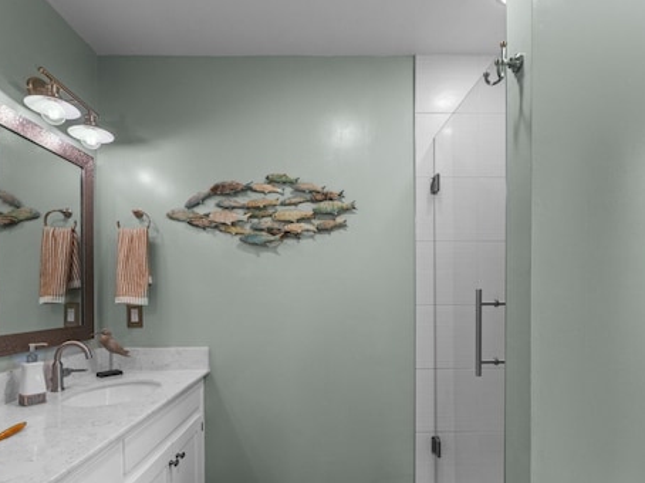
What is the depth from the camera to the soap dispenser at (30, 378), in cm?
155.2
